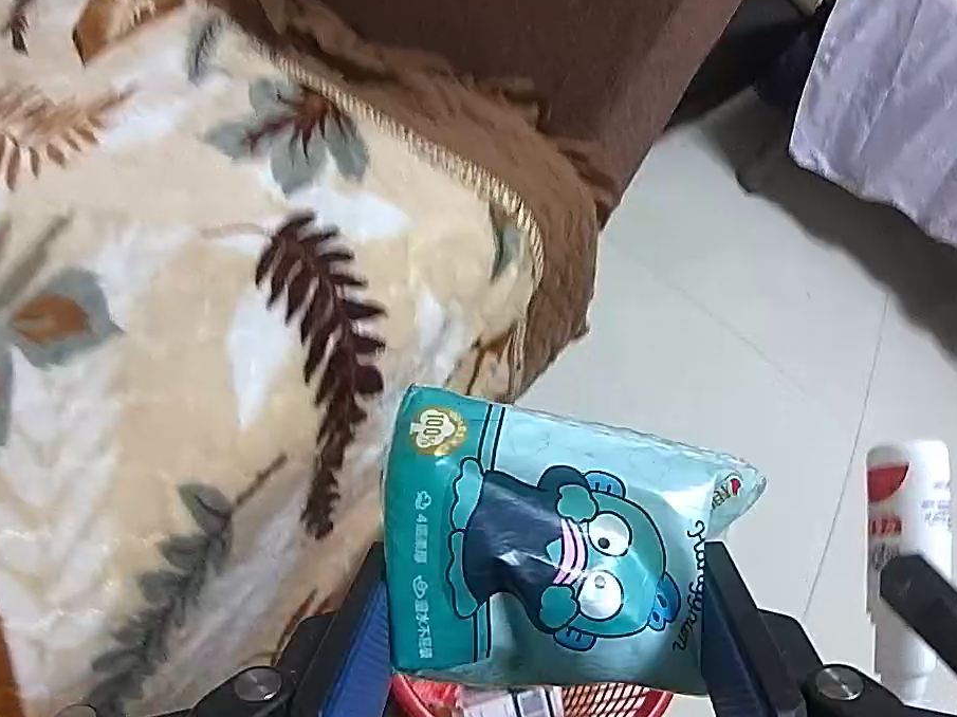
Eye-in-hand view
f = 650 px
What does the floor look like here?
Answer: Pale, glossy tiles
Planning a pinch grasp on the teal snack packet located at (x=553, y=543): how wide is it? Answer in centimeters. Just the number.
Answer: 5
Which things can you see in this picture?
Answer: Teal packet, leaf-print blanket, white bottle, red basket, brown furniture, pale lavender cloth
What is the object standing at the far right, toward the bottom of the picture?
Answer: A white bottle with a red label
